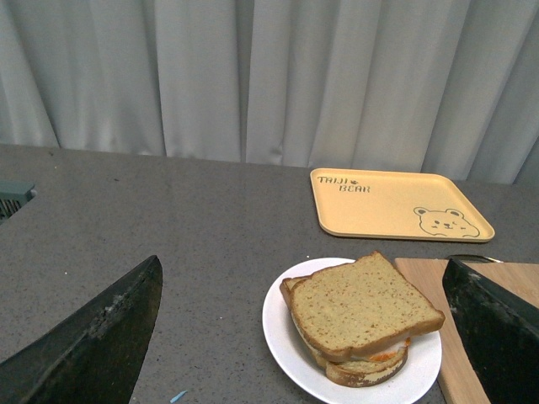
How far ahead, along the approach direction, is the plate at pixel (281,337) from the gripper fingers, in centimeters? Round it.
17 cm
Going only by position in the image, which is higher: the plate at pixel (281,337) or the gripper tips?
the gripper tips
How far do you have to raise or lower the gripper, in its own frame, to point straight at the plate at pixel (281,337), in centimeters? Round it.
23 cm down
